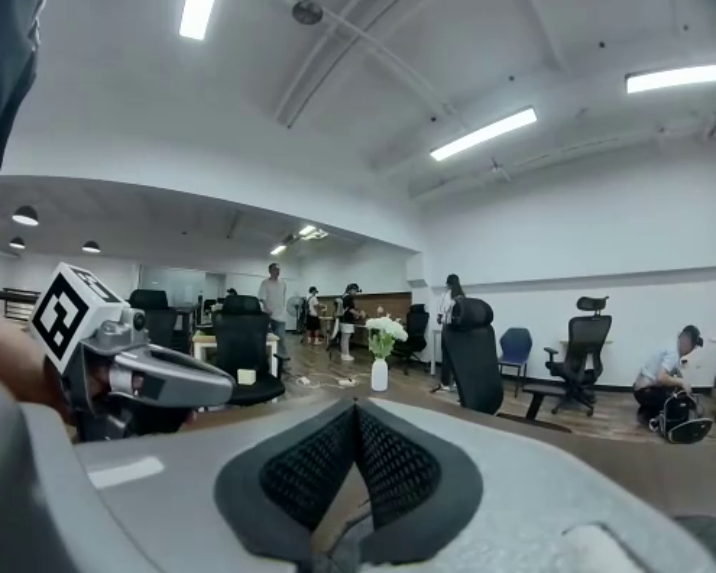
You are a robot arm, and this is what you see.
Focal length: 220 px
**Camera-to-spot at x=541, y=279 range in meters? Format: JSON**
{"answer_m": 2.44}

**Say the depth of the spot at x=553, y=216. Report lengths in meters. Format: JSON**
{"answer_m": 2.30}

**distance from camera to the spot at x=439, y=375 in meters? Format: JSON**
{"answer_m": 3.21}

**Based on this photo, what's the distance between the spot at x=388, y=229 and the spot at x=511, y=210 in meters? Format: JSON**
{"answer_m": 1.90}

**distance from the spot at x=553, y=216 to the spot at x=405, y=162 in meters? Format: JSON**
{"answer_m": 2.20}

**is the spot at x=405, y=162 more distant from the lens than the spot at x=204, y=222
Format: JSON**
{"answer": false}

**The spot at x=204, y=222 and the spot at x=541, y=279: distance in meters? Format: JSON**
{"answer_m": 7.28}

